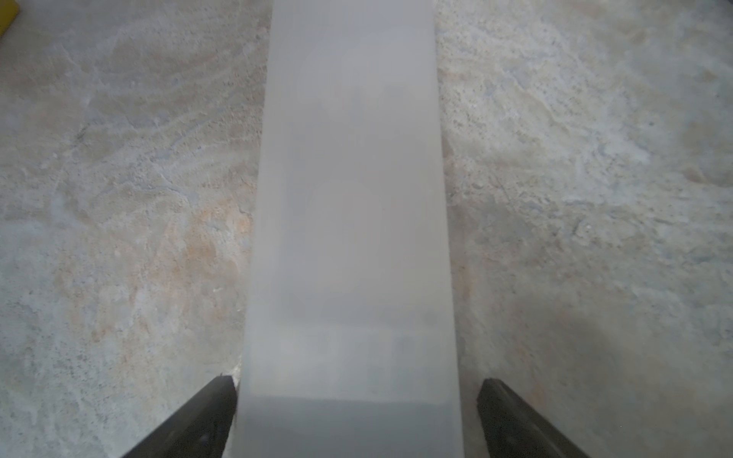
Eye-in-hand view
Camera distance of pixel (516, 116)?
About 4.8 in.
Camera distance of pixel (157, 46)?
About 5.9 in.
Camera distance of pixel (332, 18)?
About 5.0 in.
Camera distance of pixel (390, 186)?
About 4.3 in.
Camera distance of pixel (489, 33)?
About 5.2 in.
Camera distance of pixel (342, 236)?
About 4.2 in.
